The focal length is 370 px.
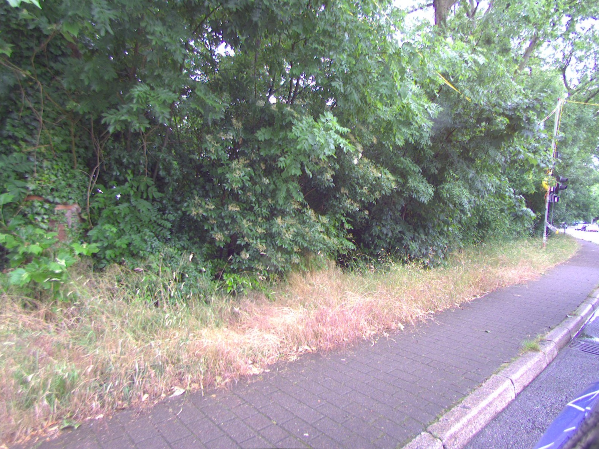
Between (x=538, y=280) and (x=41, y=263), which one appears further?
(x=538, y=280)

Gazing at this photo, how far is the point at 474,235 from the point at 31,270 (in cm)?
1114

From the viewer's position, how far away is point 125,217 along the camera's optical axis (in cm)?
420

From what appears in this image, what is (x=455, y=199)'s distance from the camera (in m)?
6.96

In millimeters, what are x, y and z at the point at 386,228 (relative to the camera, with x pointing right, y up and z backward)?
(1788, -72, -7793)

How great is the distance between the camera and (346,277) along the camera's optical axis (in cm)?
687

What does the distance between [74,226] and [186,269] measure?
1313 mm

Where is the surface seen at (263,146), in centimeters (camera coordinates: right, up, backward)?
(-44, 92, -452)

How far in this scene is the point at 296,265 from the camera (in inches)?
236

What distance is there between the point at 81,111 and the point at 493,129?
696cm

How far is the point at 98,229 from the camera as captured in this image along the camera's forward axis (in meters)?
4.02

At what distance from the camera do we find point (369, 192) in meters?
7.18

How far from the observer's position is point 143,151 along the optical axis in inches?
165

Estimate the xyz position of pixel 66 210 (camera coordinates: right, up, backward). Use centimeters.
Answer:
(-253, 15, -391)

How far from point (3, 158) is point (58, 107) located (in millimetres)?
791

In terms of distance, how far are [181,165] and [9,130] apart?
1.77 meters

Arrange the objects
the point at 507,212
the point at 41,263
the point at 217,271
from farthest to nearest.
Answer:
the point at 507,212 → the point at 217,271 → the point at 41,263

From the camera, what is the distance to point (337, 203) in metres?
6.03

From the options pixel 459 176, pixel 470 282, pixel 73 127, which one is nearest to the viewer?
pixel 73 127

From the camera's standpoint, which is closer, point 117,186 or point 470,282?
point 117,186

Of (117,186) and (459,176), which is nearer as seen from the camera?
(117,186)

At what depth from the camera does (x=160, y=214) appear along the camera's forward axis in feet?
15.2

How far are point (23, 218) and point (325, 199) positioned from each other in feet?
14.2
